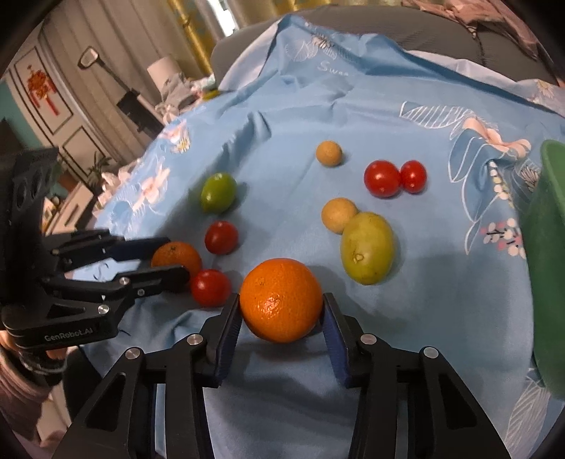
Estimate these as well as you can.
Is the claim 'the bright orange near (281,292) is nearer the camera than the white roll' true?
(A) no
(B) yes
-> (B)
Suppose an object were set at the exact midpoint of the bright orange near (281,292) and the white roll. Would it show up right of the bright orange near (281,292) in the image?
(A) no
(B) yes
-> (A)
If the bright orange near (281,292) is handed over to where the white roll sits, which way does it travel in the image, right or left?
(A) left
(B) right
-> (A)
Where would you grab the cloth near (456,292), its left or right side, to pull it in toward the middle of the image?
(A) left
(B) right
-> (A)
